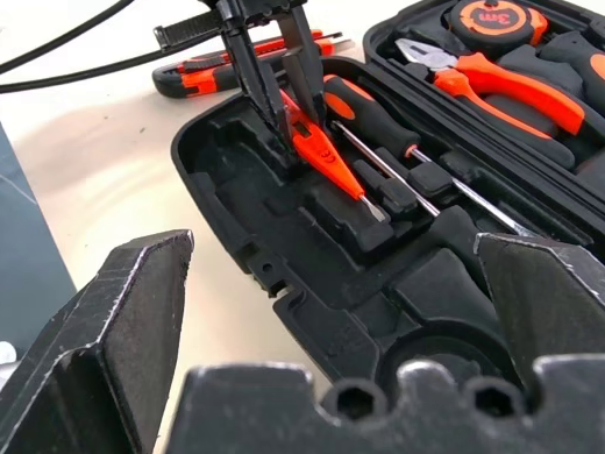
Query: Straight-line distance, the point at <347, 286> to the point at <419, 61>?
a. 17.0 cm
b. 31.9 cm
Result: a
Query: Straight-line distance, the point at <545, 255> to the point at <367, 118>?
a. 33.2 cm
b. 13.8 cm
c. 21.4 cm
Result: c
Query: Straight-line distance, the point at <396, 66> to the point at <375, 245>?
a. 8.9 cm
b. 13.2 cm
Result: b
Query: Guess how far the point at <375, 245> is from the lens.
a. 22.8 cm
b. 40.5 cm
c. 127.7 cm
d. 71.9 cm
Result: a
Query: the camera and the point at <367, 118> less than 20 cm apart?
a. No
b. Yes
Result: a
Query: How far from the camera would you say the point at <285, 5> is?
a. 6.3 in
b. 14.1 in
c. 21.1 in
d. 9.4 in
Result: d
